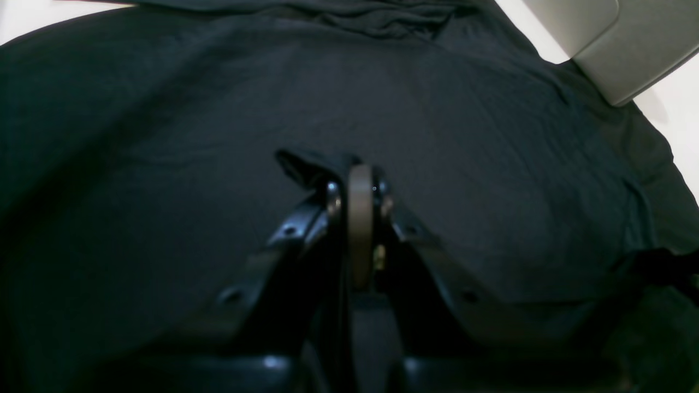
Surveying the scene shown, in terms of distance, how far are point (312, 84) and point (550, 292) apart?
1.128 ft

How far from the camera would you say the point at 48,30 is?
0.290 m

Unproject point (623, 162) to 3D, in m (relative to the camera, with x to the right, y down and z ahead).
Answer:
(0.373, -0.052, 0.408)

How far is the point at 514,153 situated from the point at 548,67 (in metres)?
0.184

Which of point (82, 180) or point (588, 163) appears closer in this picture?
point (82, 180)

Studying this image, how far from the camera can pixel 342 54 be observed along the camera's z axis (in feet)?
1.175

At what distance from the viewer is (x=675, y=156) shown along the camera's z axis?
44.2 centimetres

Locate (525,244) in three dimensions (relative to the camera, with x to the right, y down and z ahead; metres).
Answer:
(0.187, 0.049, 0.325)

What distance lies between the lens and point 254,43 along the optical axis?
1.088 feet

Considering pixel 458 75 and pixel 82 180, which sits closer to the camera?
pixel 82 180

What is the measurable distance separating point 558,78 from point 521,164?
0.181 meters

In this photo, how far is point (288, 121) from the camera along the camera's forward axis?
1.024 feet

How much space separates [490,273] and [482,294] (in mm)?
271

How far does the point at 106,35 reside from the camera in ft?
0.981

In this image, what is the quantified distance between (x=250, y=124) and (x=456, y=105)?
0.249m

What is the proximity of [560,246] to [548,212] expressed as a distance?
4.2 centimetres

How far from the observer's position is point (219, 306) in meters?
0.061

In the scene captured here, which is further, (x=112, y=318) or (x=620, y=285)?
(x=620, y=285)

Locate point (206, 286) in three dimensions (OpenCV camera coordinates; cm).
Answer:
(-12.4, 7.2, 24.6)

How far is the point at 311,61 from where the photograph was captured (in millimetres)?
344

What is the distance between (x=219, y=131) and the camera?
0.952 feet
